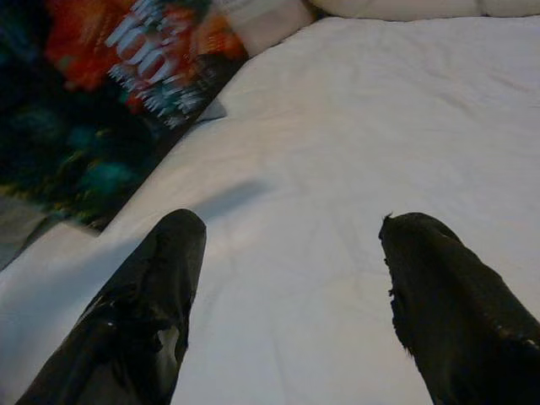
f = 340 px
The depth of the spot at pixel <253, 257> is 0.318 m.
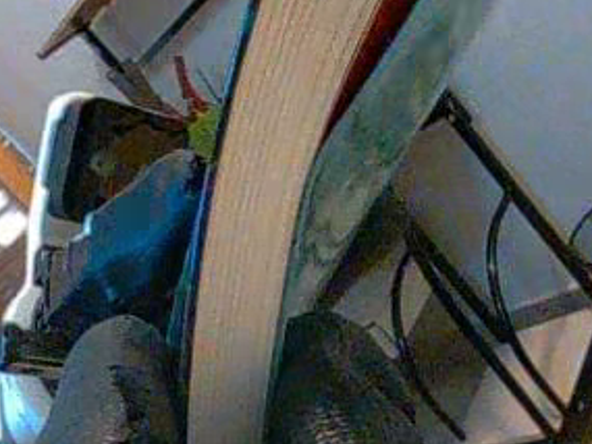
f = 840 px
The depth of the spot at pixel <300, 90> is 0.068 m.
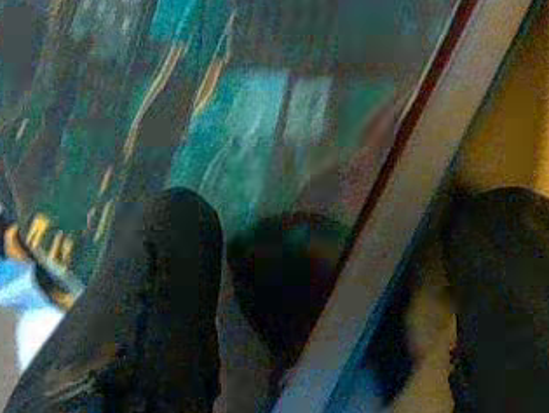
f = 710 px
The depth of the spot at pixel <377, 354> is 0.114 m.
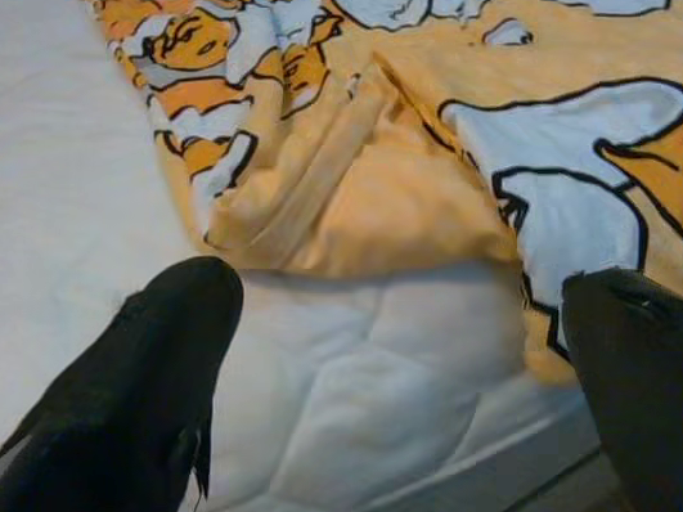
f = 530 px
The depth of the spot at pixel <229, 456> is 0.317 m.
